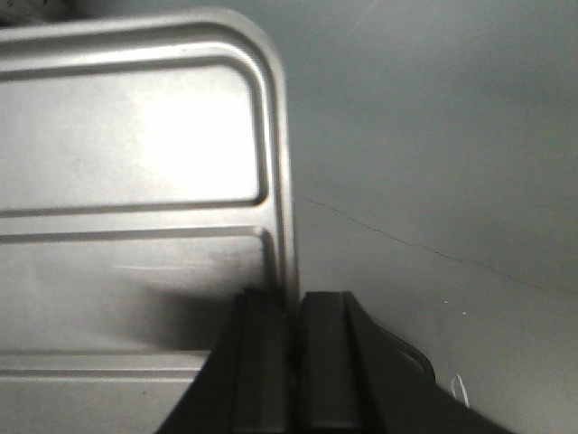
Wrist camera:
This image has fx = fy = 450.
- how far away is the surface at (185, 299) from the silver tray seen at (136, 182)
Use centimetres. Return JSON.
- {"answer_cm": 3.4}
- Need depth of the surface at (247, 270) from the camera. Use centimetres. Return JSON.
- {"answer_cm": 11.8}
- Looking at this photo, would you say the surface at (185, 299) is nearer to the camera than the surface at (312, 322)? Return JSON.
- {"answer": false}
